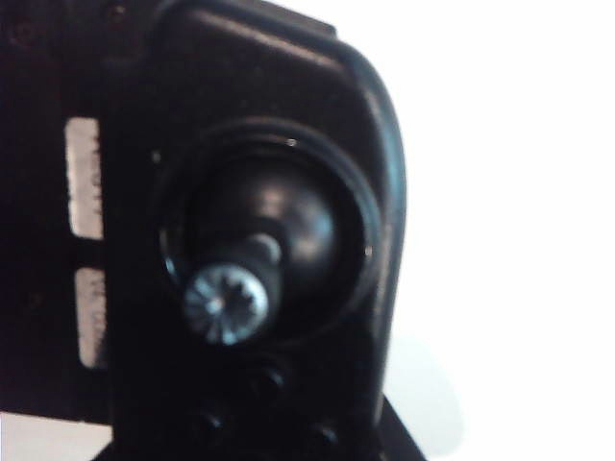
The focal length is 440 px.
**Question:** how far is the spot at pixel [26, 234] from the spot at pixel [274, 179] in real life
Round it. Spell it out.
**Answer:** five centimetres

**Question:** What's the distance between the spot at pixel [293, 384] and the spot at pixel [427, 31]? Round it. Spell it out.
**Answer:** seven centimetres

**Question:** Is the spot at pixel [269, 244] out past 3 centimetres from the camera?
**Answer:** yep

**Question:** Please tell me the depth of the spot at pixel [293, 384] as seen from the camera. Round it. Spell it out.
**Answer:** seven centimetres

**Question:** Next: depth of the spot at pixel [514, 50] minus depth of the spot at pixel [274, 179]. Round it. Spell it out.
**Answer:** two centimetres

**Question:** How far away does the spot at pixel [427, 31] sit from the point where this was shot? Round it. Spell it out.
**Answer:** nine centimetres

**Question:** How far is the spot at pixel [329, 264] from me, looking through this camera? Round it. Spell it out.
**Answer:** seven centimetres

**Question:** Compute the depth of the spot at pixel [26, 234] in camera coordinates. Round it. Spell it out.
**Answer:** eight centimetres

